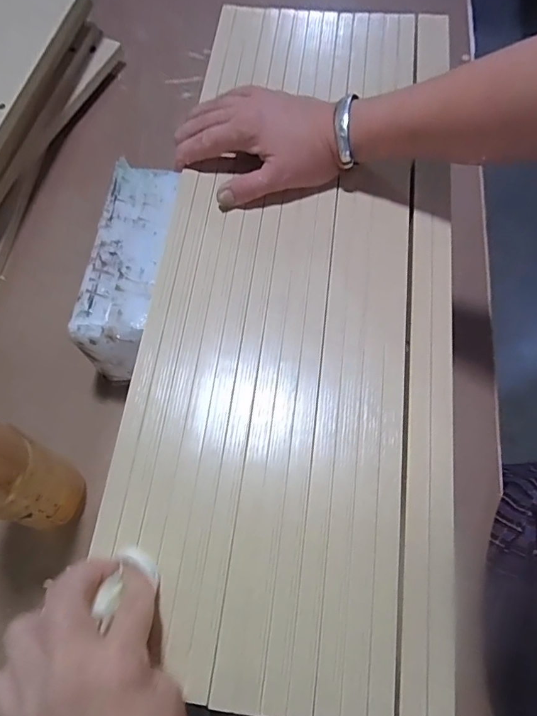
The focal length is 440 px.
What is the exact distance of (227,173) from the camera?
423 mm

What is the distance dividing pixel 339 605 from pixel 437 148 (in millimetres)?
330

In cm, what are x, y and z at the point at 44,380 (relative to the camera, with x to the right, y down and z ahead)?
(-25.3, 3.1, 50.3)

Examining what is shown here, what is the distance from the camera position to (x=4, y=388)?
1.650 ft

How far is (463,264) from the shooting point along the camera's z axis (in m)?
0.58

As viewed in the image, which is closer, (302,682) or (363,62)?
(302,682)

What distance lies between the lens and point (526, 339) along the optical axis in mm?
1592

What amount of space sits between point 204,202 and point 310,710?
15.47 inches

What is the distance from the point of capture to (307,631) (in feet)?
0.85

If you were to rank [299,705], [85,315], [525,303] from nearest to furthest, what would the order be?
[299,705] < [85,315] < [525,303]

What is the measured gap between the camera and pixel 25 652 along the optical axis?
0.659ft

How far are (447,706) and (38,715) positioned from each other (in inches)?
8.74

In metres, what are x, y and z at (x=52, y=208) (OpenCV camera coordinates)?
(-0.303, -0.198, 0.668)

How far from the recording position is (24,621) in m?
0.22

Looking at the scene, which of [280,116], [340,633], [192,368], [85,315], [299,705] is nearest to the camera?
[299,705]

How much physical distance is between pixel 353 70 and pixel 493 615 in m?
0.56

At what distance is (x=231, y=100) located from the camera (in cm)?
42.6

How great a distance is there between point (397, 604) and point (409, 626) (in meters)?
0.01

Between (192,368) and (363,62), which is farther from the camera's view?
(363,62)

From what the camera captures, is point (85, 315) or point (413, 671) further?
point (85, 315)

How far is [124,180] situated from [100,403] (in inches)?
9.51

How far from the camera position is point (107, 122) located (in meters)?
0.73

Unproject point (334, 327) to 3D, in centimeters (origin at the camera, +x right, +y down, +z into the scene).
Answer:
(5.2, -1.9, 35.8)
